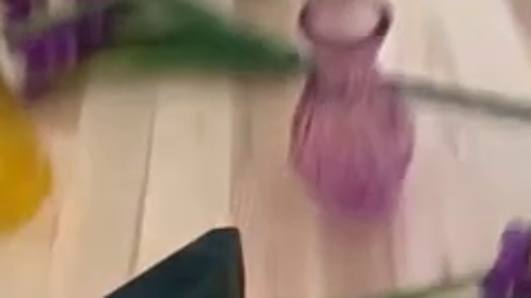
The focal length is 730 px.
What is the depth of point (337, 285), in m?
0.342
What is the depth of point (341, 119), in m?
0.328
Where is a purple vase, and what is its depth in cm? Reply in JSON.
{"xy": [352, 126], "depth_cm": 32.9}
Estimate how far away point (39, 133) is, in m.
0.419
